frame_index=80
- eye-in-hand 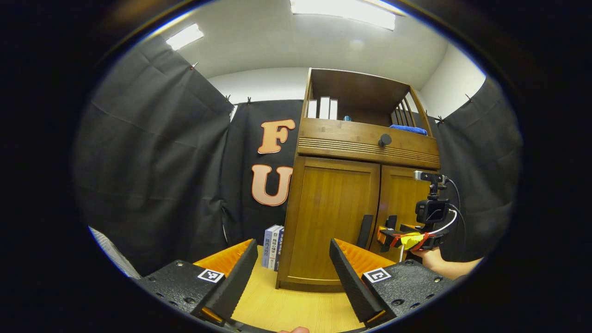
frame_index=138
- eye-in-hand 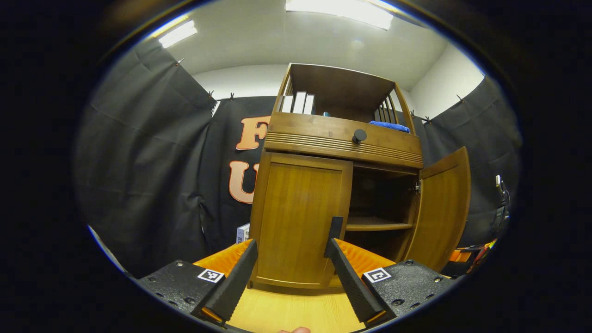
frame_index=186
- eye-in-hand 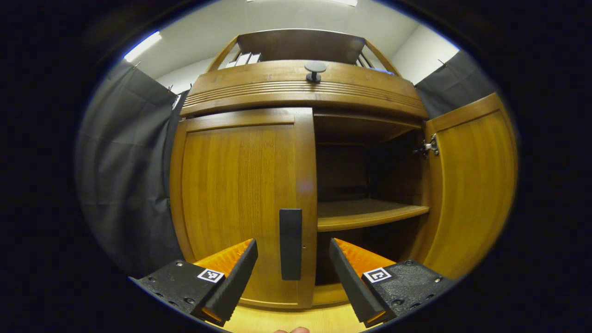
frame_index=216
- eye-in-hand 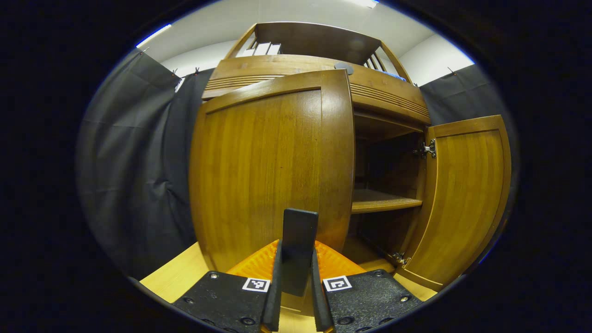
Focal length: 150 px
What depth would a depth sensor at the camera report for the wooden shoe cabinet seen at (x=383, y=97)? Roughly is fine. 26 cm
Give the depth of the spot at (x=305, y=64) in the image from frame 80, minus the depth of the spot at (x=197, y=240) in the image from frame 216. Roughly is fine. 88 cm
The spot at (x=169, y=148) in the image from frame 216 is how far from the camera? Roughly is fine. 75 cm
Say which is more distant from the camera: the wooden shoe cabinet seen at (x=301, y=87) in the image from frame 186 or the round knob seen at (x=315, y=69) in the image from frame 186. the wooden shoe cabinet
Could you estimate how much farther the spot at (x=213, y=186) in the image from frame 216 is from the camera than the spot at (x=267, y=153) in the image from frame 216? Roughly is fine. 4 cm
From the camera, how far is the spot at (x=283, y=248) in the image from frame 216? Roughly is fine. 11 cm
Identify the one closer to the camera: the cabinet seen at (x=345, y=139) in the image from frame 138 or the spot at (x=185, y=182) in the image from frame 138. the cabinet seen at (x=345, y=139) in the image from frame 138
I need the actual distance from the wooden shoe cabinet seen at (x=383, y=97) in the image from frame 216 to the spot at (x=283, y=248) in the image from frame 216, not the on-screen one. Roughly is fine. 37 cm
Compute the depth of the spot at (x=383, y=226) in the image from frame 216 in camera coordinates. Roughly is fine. 47 cm
